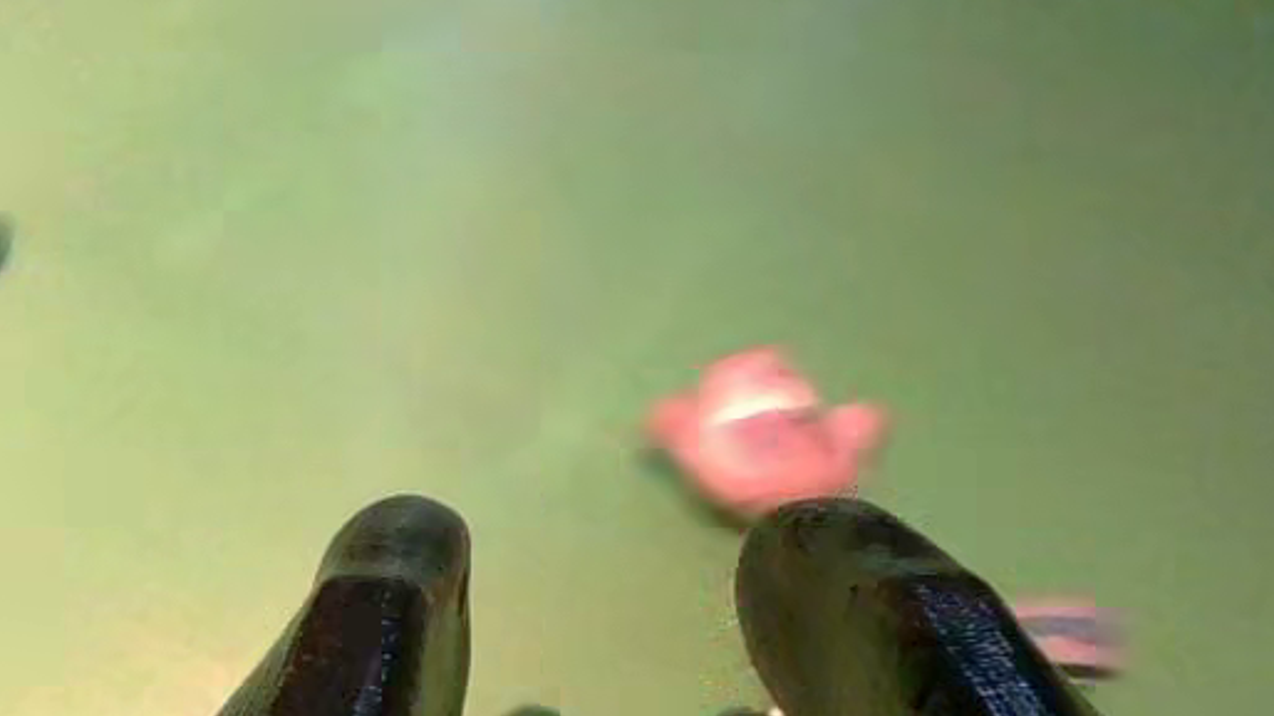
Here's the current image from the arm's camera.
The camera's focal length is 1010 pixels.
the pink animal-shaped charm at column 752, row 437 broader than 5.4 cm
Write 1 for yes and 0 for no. 0
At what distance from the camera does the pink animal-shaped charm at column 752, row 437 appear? 7.8 in
